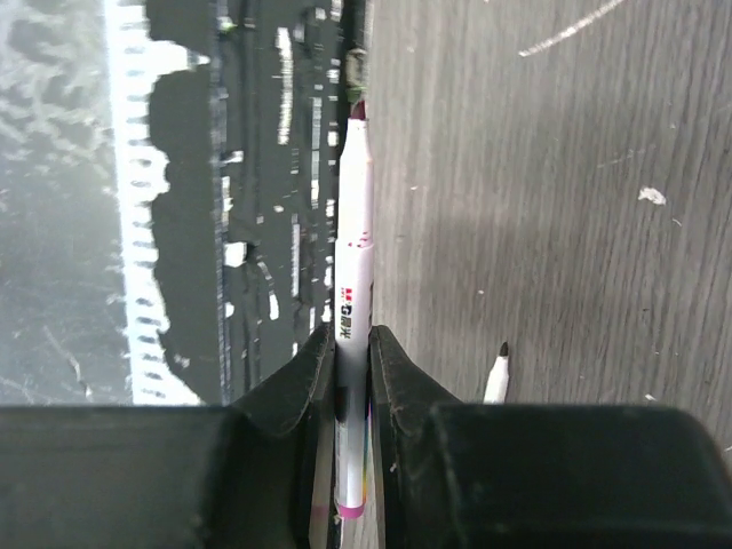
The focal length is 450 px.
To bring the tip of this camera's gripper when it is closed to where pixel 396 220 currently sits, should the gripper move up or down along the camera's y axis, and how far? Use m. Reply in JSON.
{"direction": "up", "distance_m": 0.044}

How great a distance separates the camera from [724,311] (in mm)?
165

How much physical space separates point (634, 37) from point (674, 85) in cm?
2.2

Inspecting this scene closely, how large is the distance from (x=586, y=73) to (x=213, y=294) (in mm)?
195

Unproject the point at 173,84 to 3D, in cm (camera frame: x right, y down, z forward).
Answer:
(-9.2, -9.6, 22.0)

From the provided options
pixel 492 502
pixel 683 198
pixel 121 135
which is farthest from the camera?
pixel 121 135

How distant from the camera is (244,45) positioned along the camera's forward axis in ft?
0.672

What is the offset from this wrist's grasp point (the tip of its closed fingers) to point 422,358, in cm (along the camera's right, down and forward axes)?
(3.1, 1.8, 5.7)

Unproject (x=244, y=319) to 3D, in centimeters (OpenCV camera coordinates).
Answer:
(-6.0, 2.1, 23.3)

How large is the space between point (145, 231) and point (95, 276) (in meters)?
0.049

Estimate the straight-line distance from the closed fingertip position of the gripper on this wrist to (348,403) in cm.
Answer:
2.9

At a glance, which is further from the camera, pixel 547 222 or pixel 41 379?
pixel 41 379

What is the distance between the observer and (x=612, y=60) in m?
0.161

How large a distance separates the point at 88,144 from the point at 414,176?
182 millimetres

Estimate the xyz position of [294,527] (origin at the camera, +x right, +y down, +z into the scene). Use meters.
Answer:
(-0.010, 0.039, 0.070)

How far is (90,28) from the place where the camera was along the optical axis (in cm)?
22.9

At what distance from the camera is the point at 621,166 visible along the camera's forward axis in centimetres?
16.7

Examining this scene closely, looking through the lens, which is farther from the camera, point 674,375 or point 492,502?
point 674,375

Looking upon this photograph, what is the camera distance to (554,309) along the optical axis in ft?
0.603

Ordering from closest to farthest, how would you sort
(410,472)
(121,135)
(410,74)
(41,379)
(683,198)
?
1. (410,472)
2. (683,198)
3. (410,74)
4. (121,135)
5. (41,379)

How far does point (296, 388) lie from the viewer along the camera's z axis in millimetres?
90

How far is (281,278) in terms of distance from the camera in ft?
0.730

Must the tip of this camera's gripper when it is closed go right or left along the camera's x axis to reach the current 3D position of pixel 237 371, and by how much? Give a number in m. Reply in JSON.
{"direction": "left", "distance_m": 0.063}

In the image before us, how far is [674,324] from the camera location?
17.1cm

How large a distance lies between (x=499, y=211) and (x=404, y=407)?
0.126 metres

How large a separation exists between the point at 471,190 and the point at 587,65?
0.198ft

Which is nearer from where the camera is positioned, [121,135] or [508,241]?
[508,241]
